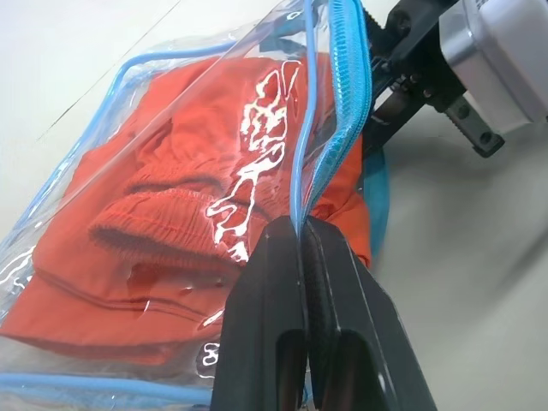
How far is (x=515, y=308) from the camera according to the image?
15.5cm

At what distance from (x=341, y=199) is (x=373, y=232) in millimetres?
56

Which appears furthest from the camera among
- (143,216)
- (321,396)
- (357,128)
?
(143,216)

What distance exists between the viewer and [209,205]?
0.135 m

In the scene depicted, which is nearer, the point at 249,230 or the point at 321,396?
the point at 321,396

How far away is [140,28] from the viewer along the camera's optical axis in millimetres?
395

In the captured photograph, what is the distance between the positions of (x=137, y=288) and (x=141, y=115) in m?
0.114

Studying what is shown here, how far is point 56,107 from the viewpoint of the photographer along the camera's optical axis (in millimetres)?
326

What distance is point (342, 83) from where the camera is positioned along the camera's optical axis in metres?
0.097

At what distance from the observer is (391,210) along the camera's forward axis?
190mm

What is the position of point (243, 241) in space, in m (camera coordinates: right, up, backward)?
(-0.011, -0.012, -0.119)

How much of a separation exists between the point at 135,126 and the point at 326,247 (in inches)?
6.88

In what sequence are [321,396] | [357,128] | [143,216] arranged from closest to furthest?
[321,396], [357,128], [143,216]

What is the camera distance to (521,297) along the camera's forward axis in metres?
0.157

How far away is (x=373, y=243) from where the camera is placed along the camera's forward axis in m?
0.181

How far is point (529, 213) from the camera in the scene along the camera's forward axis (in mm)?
176

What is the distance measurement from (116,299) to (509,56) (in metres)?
0.178

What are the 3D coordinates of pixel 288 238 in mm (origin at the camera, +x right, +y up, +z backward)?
(3, -7, -78)

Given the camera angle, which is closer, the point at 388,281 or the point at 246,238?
the point at 246,238

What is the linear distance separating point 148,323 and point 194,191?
0.060m

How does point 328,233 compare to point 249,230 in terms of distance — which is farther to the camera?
point 249,230

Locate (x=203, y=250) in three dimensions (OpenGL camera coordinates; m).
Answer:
(-0.027, -0.016, -0.127)

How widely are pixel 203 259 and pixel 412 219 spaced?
0.118 m
